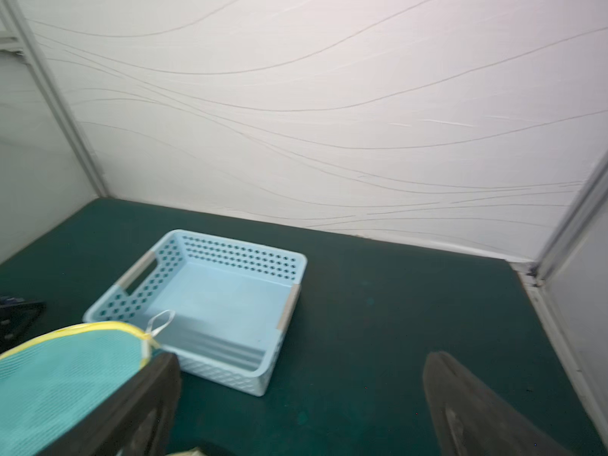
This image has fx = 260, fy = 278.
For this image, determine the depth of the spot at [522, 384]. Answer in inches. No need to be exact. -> The spot at [522, 384] sits about 16in away.
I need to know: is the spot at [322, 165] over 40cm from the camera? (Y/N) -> Y
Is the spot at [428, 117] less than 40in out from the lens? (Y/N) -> Y
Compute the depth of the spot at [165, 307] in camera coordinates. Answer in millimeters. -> Roughly 489mm.
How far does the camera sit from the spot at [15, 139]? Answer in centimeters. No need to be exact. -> I'd say 61cm.
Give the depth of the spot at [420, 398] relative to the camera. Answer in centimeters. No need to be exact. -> Approximately 39cm.
